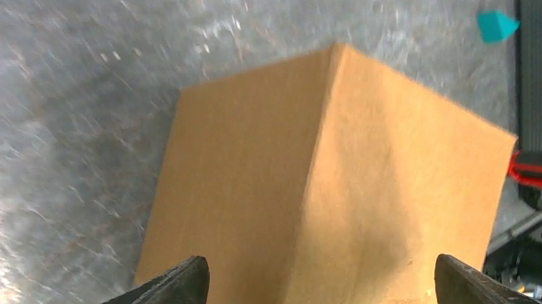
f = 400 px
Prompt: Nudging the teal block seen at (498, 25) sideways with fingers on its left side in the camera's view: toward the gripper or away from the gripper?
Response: Away from the gripper

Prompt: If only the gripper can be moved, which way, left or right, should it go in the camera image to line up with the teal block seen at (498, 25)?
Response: Right

